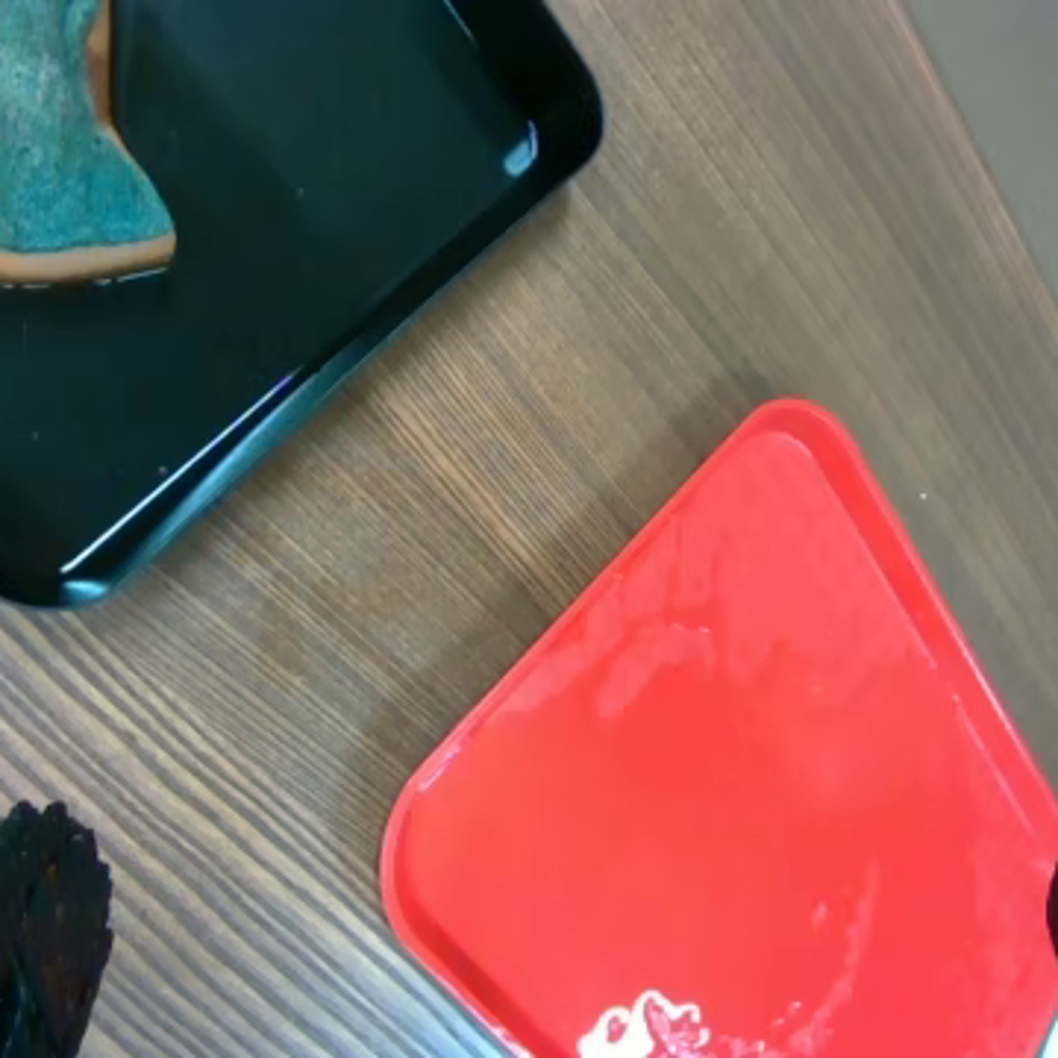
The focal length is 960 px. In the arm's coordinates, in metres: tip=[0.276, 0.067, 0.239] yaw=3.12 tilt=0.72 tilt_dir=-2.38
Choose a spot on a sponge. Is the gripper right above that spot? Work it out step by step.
Sponge: pixel (69, 218)
Going straight down, the gripper lands at: (165, 651)
Offset right in the image ~ -0.034 m
Offset up in the image ~ 0.126 m
Image right, in the arm's axes = (cos(yaw), sin(yaw)) = (cos(3.12), sin(3.12)) = (-1.000, 0.022)
Image up, in the arm's axes = (-sin(yaw), cos(yaw)) = (-0.022, -1.000)
Move = offset right * image right + offset up * image up = -0.034 * (-1.000, 0.022) + 0.126 * (-0.022, -1.000) = (0.031, -0.127) m
Target = tip + move = (0.276, 0.067) + (0.031, -0.127) = (0.307, -0.060) m
Distance to move = sqrt(0.031**2 + (-0.127)**2) = 0.131 m
Lined up (within 0.02 m)? 0.131 >= 0.02, so no
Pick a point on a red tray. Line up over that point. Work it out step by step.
Red tray: pixel (730, 824)
Going straight down, the gripper lands at: (165, 651)
Offset right in the image ~ 0.241 m
Offset up in the image ~ -0.089 m
Image right, in the arm's axes = (cos(yaw), sin(yaw)) = (cos(3.12), sin(3.12)) = (-1.000, 0.022)
Image up, in the arm's axes = (-sin(yaw), cos(yaw)) = (-0.022, -1.000)
Move = offset right * image right + offset up * image up = 0.241 * (-1.000, 0.022) + (-0.089) * (-0.022, -1.000) = (-0.239, 0.094) m
Target = tip + move = (0.276, 0.067) + (-0.239, 0.094) = (0.037, 0.161) m
Distance to move = sqrt((-0.239)**2 + 0.094**2) = 0.257 m
Already lined up (within 0.02 m)? 0.257 >= 0.02, so no
